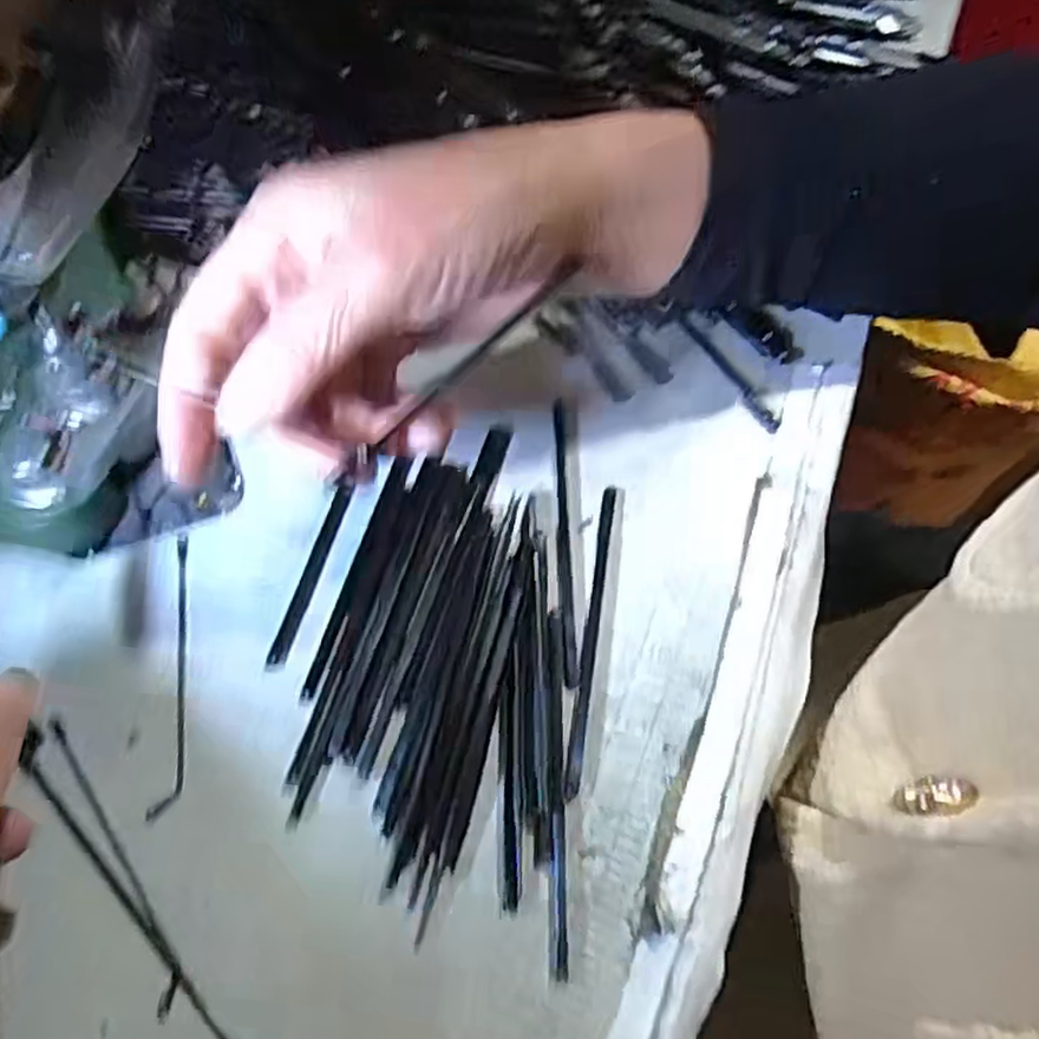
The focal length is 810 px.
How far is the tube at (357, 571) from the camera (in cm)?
25.4
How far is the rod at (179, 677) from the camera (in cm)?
24.7
